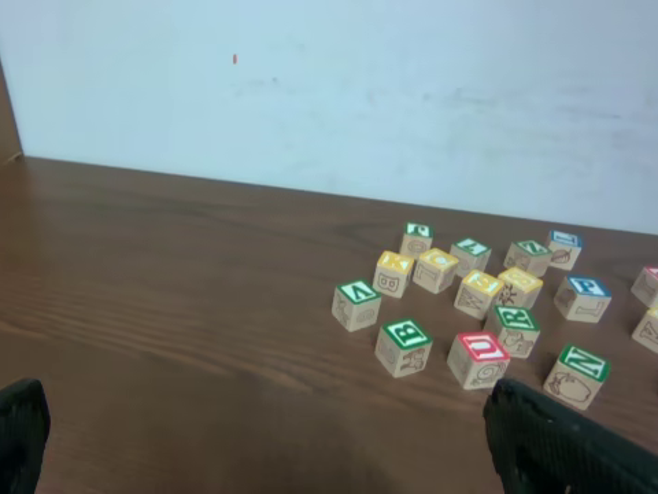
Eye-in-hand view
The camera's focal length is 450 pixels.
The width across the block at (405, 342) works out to 0.04 metres.
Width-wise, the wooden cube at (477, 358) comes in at 0.04 metres.
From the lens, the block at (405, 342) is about 0.34 metres away.
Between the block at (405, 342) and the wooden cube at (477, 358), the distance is 0.05 metres.
